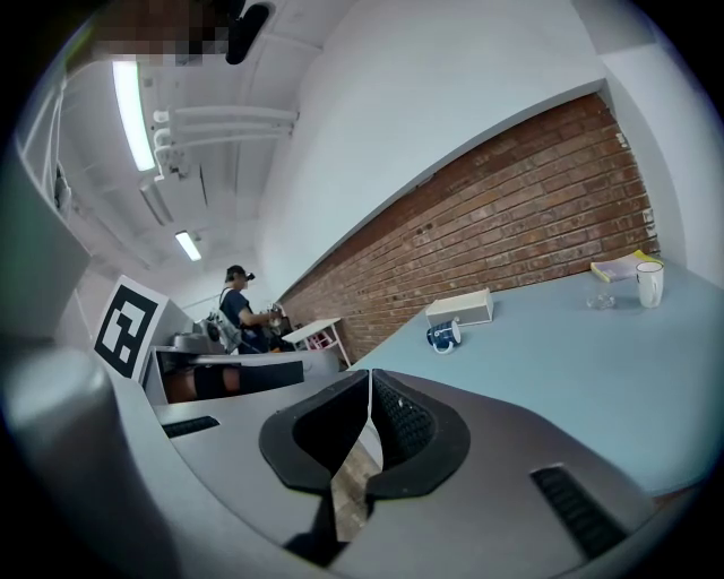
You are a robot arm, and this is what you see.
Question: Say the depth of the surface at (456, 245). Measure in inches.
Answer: 32 inches.

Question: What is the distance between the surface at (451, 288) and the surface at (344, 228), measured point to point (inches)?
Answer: 33 inches.

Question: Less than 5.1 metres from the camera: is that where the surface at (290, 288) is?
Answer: Yes.

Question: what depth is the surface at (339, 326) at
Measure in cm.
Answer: 204 centimetres.

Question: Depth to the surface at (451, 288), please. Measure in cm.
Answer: 91 centimetres.

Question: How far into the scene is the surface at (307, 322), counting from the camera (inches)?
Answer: 117 inches.

